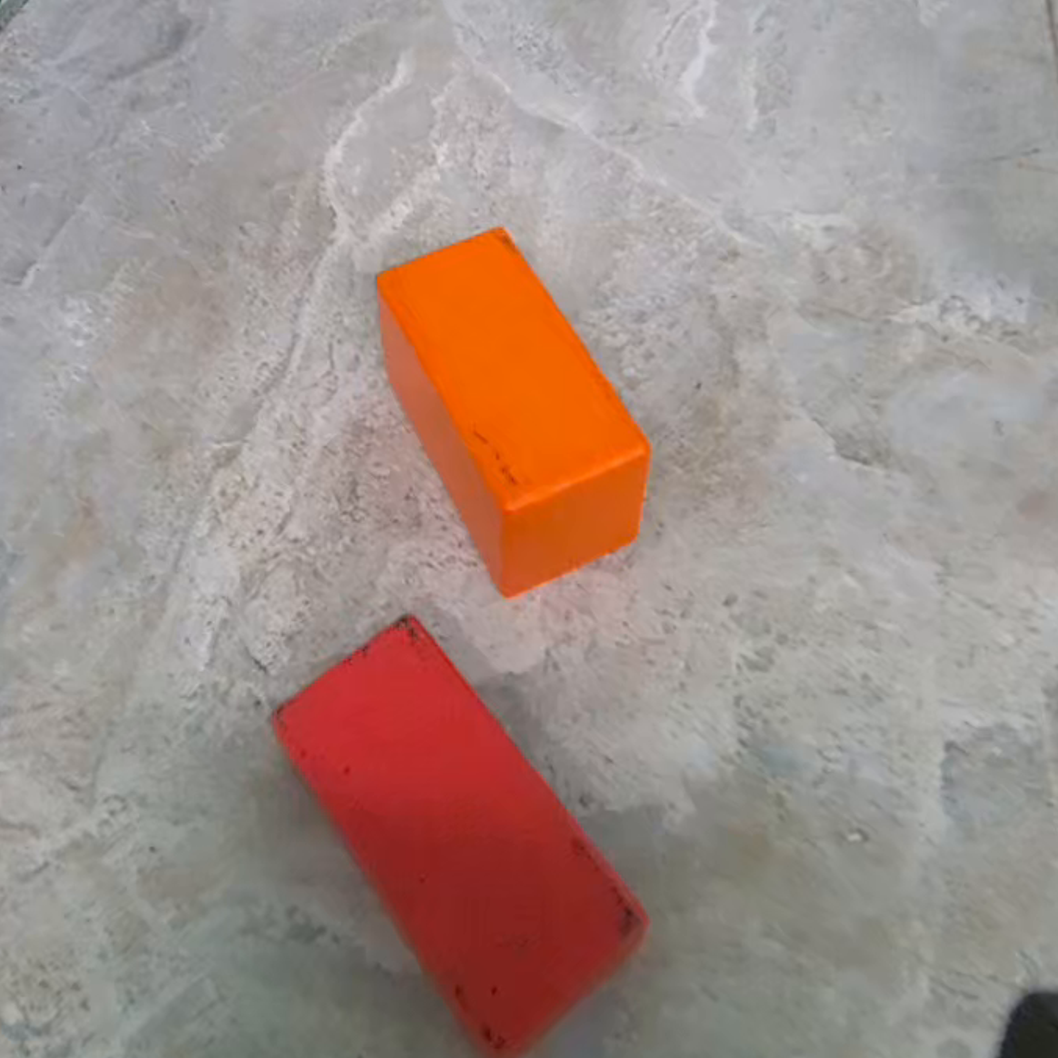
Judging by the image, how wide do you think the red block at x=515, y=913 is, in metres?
My estimate is 0.030m.

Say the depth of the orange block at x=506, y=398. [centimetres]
Looks like 18.9cm.

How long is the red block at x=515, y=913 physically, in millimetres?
close to 62mm

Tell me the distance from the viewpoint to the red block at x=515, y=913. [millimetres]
Approximately 155mm.

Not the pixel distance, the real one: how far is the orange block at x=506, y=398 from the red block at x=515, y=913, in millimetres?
approx 80mm

